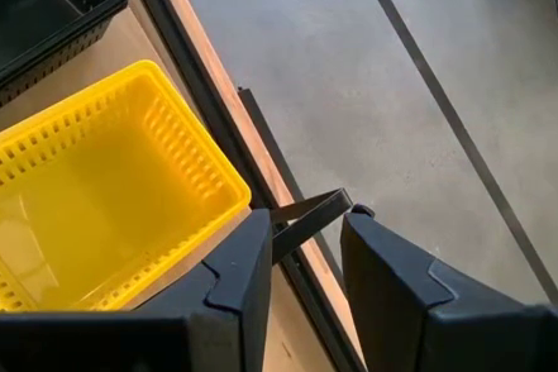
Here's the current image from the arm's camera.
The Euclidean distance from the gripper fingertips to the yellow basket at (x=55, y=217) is 25.0 cm.
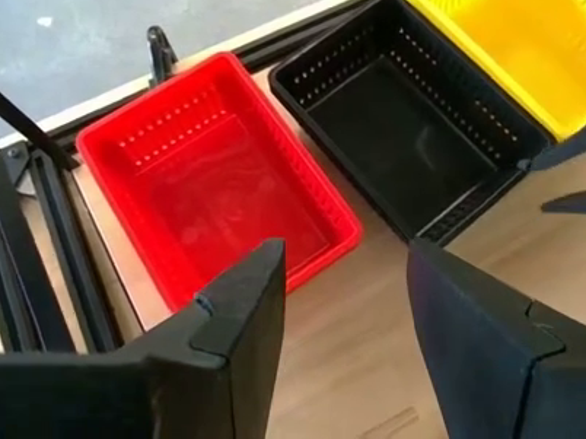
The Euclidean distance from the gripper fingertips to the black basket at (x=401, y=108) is 29.0 cm.
